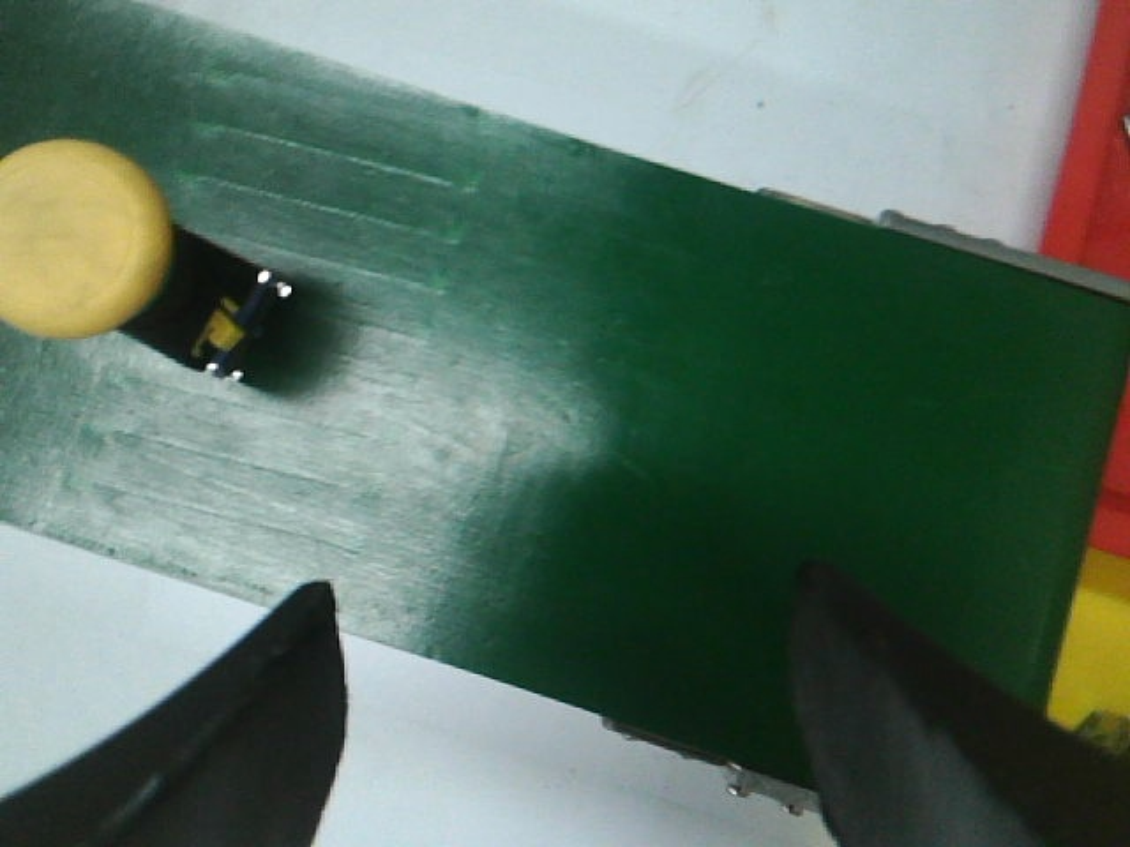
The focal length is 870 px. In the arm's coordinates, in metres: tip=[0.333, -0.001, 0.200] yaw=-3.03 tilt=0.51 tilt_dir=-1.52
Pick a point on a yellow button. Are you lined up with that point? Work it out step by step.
Yellow button: pixel (83, 216)
Spot straight below the gripper: (565, 591)
Gap right in the picture ≈ -0.076 m
Gap up in the picture ≈ 0.065 m
Picture right, in the arm's axes = (cos(yaw), sin(yaw)) = (cos(-3.03), sin(-3.03)) = (-0.994, -0.111)
Picture up, in the arm's axes = (-sin(yaw), cos(yaw)) = (0.111, -0.994)
Move = gap right × picture right + gap up × picture up = -0.076 × (-0.994, -0.111) + 0.065 × (0.111, -0.994) = (0.083, -0.056) m
Goal = tip + move = (0.333, -0.001) + (0.083, -0.056) = (0.416, -0.057) m
Length of the move = √(0.083² + (-0.056)²) = 0.100 m
Lined up (within 0.02 m)? 0.100 ≥ 0.02, so no
